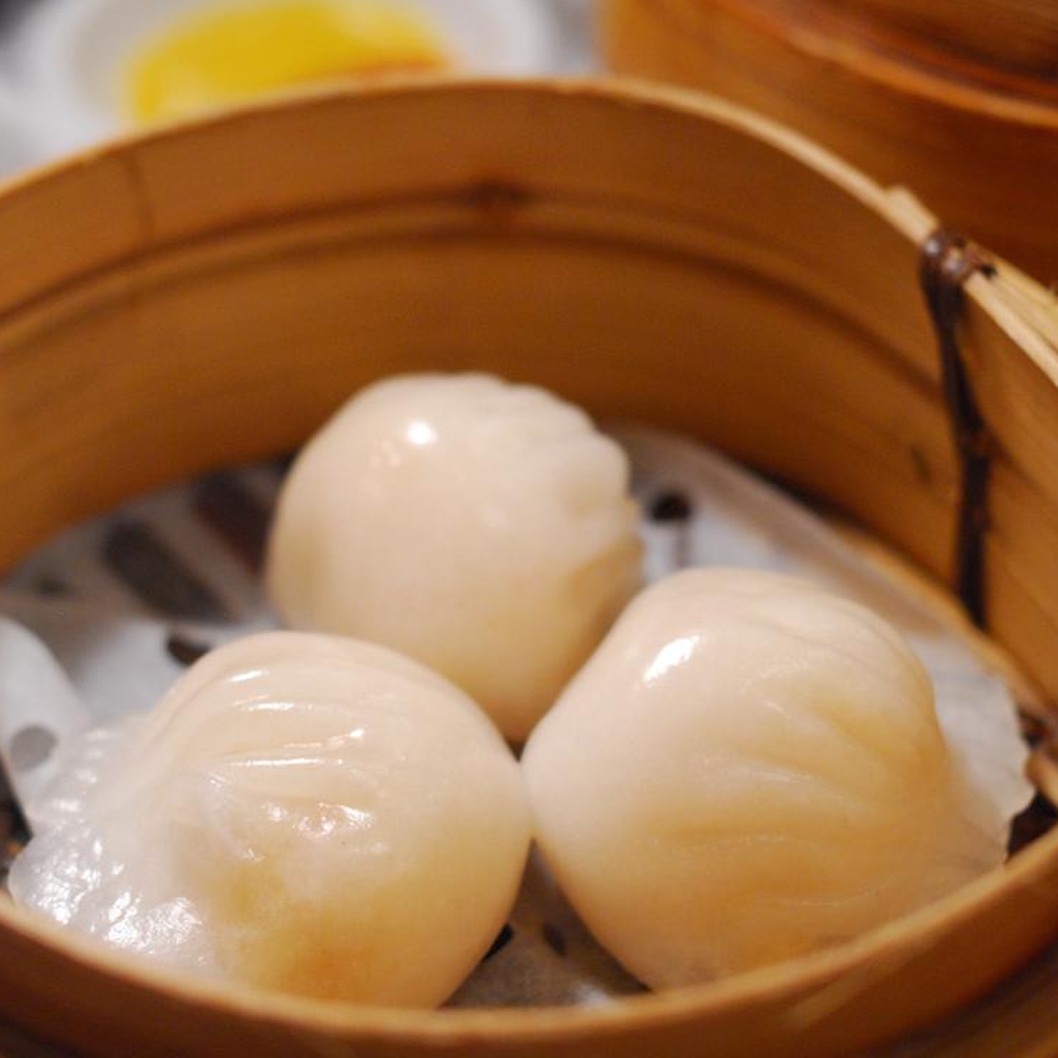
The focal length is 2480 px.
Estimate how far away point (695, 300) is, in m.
0.31
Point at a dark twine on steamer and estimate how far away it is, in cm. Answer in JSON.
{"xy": [959, 404], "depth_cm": 27.6}
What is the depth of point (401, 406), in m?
0.28
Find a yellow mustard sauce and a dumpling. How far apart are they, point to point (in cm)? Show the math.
Yellow mustard sauce: pixel (274, 49), depth: about 43.0 cm
Dumpling: pixel (296, 827), depth: about 24.2 cm
Difference across the image: about 11.2 cm
Depth difference = 43.0 - 24.2 = 18.8 cm
Straight-line distance = sqrt(difference across the image^2 + depth difference^2) = sqrt(11.2^2 + 18.8^2) = 21.9 cm
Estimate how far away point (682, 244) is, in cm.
30.6
